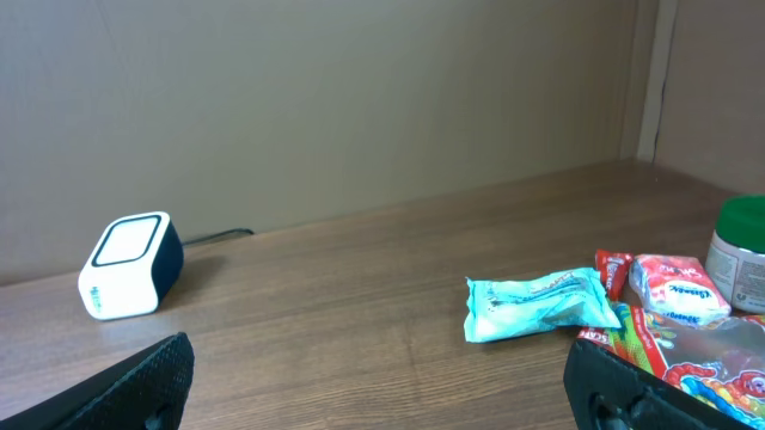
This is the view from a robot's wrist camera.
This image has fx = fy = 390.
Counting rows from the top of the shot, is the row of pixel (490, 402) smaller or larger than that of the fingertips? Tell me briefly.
The row number is larger for pixel (490, 402).
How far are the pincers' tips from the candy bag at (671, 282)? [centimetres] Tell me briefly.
That's about 34.9 centimeters.
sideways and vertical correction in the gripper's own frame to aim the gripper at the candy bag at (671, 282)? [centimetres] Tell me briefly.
It's 25.2 centimeters to the right and 12.2 centimeters down.
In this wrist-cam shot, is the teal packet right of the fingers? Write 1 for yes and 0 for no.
1
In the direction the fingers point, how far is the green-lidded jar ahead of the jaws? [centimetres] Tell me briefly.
Roughly 20.9 centimeters.
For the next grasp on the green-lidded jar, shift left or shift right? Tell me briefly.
Confirmed: right.
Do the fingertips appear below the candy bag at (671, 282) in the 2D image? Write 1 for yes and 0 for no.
1.
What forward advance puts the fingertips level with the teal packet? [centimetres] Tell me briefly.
19.7 centimeters along the approach axis.
